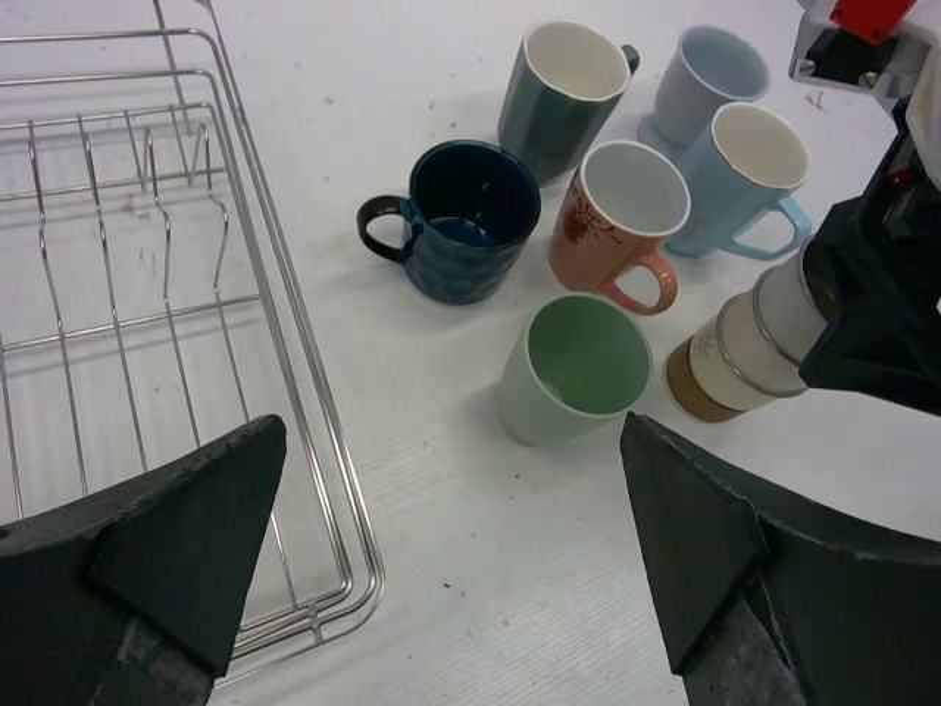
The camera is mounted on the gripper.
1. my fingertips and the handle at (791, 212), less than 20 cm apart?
No.
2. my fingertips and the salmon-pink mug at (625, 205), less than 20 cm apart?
No.
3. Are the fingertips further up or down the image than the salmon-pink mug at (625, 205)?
Down.
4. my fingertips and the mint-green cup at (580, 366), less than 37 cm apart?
Yes.
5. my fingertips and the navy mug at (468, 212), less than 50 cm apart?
Yes.
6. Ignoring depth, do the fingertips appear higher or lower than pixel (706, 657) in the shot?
Higher.
